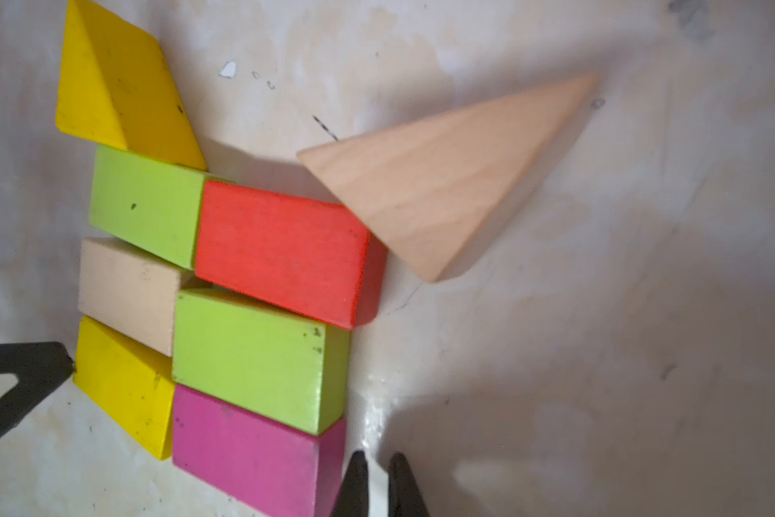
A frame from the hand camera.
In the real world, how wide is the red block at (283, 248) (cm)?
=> Roughly 2.9cm
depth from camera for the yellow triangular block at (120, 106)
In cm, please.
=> Roughly 10.5cm
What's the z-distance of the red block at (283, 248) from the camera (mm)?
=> Roughly 97mm
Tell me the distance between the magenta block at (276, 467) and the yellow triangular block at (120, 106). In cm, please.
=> Roughly 11.3cm
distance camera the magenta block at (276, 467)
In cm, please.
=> Roughly 10.2cm
